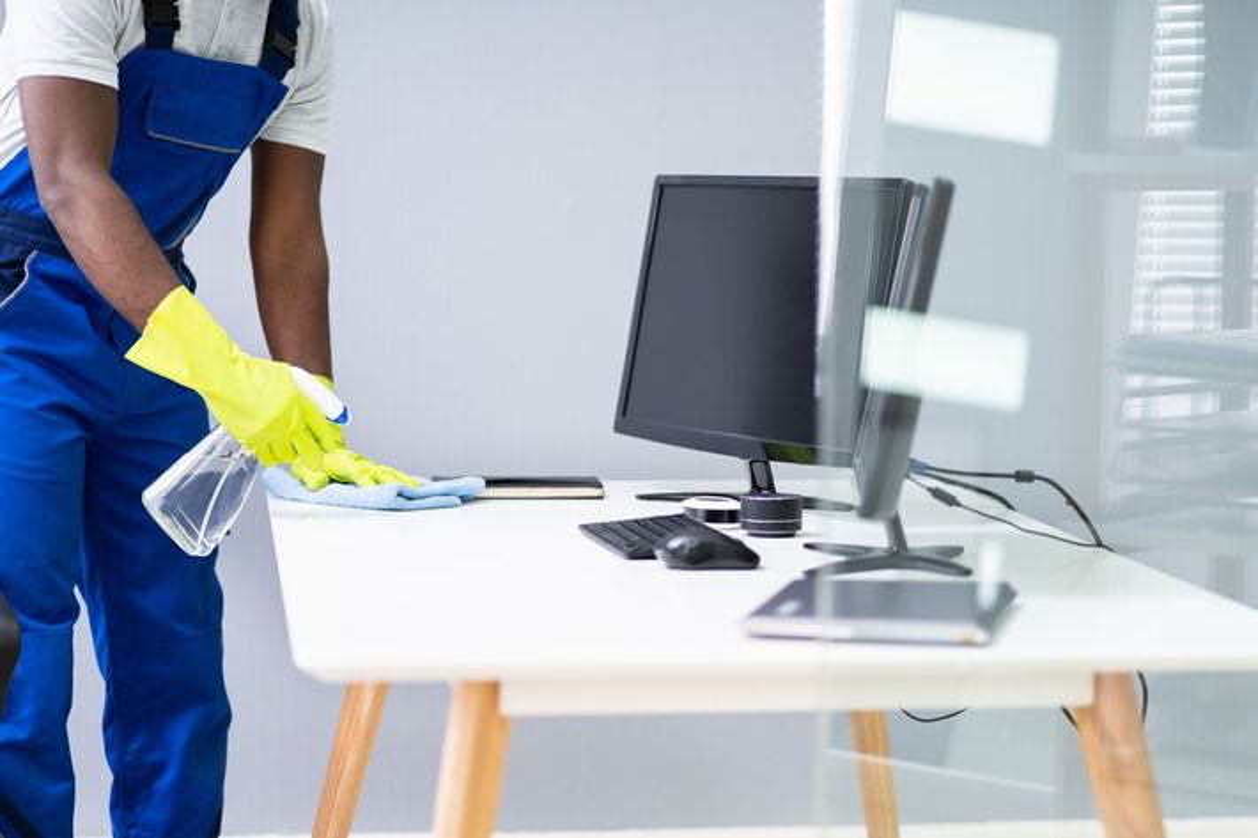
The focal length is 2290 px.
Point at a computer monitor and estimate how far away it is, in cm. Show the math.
Position in the image: (897, 427)
Opposite edges: (879, 569), (936, 179)
Size in the image = sqrt((936 - 879)^2 + (569 - 179)^2) = 394 px
Actual size ≈ 37.7 cm
Depth = focal length * actual size / size in the image = 2290 * 37.7 / 394 = 219.1 cm
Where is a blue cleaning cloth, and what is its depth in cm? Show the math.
Position in the image: (376, 493)
Opposite edges: (266, 488), (482, 491)
Size in the image = sqrt((482 - 266)^2 + (491 - 488)^2) = 216 px
Actual size ≈ 27.7 cm
Depth = focal length * actual size / size in the image = 2290 * 27.7 / 216 = 293.7 cm
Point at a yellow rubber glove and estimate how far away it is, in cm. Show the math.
Position in the image: (232, 381)
Opposite edges: (149, 316), (321, 454)
Size in the image = sqrt((321 - 149)^2 + (454 - 316)^2) = 221 px
Actual size ≈ 26.7 cm
Depth = focal length * actual size / size in the image = 2290 * 26.7 / 221 = 276.7 cm
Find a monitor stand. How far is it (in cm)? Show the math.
Position in the image: (755, 486)
Opposite edges: (638, 495), (854, 507)
Size in the image = sqrt((854 - 638)^2 + (507 - 495)^2) = 216 px
Actual size ≈ 28.8 cm
Depth = focal length * actual size / size in the image = 2290 * 28.8 / 216 = 305.3 cm
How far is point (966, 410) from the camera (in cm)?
213.1
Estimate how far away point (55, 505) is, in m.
2.833
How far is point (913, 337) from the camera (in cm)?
217.7
